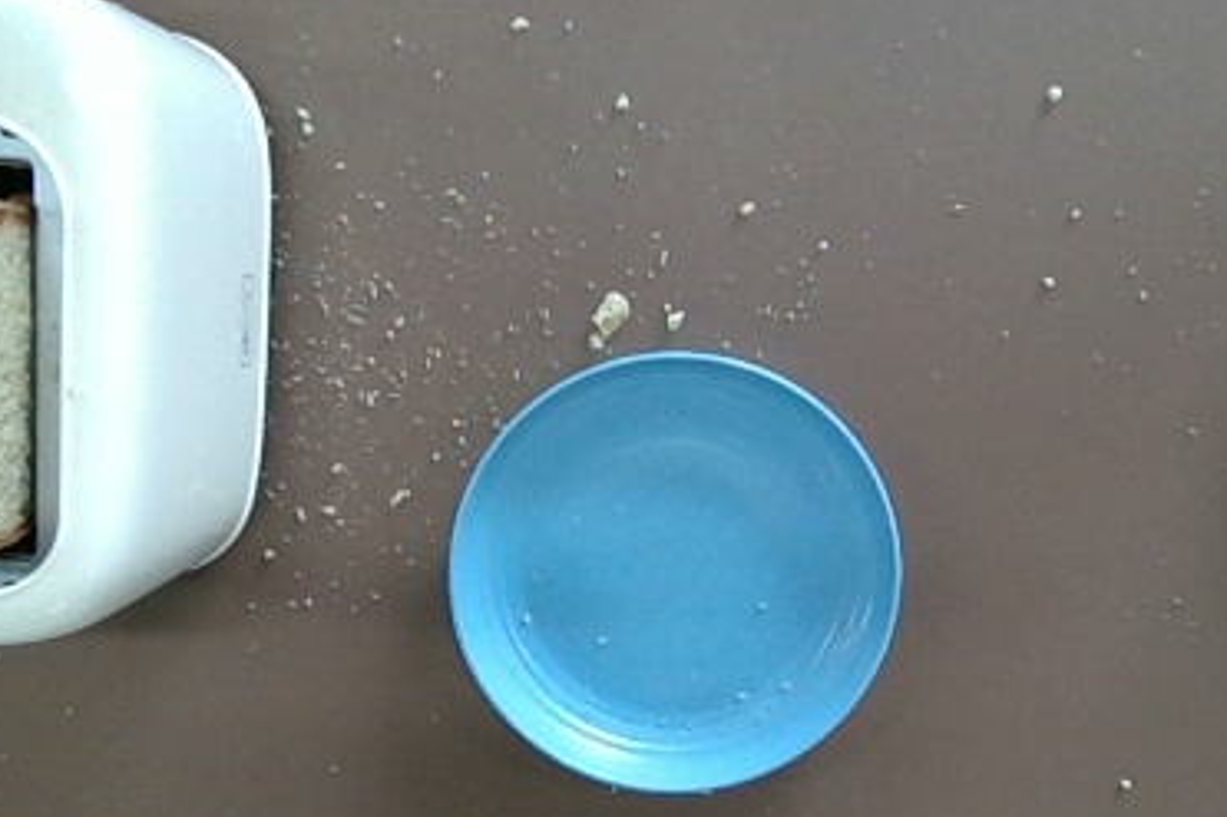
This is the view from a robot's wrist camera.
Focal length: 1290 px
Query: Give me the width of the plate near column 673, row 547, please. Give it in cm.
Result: 20 cm
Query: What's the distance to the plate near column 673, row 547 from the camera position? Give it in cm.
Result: 58 cm
